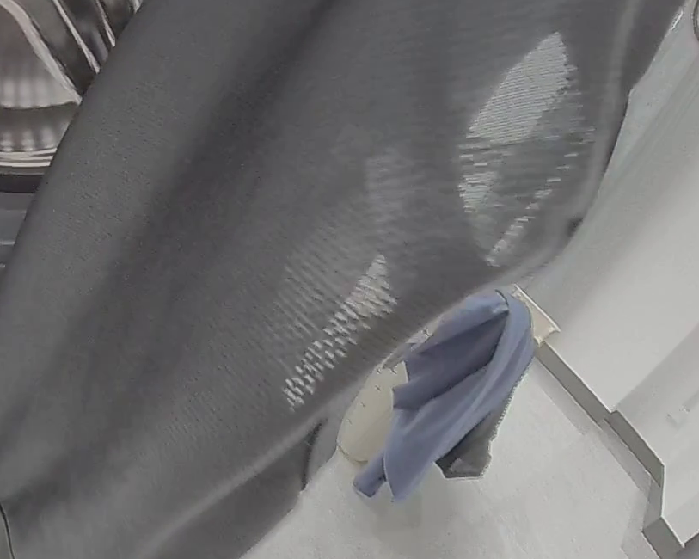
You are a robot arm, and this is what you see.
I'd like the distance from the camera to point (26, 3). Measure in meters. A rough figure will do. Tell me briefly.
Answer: In this image, the depth of point (26, 3) is roughly 0.33 m.
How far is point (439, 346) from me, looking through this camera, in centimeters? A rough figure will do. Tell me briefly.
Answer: Point (439, 346) sits 60 cm from the camera.
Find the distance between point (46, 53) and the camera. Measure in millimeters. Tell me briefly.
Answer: From the viewpoint of this photo, point (46, 53) is 371 mm away.
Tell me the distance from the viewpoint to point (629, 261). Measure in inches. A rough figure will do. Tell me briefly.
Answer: Relative to the camera, point (629, 261) sits at a depth of 77 in.
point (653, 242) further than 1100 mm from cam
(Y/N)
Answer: Y
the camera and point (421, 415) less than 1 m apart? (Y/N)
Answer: Y
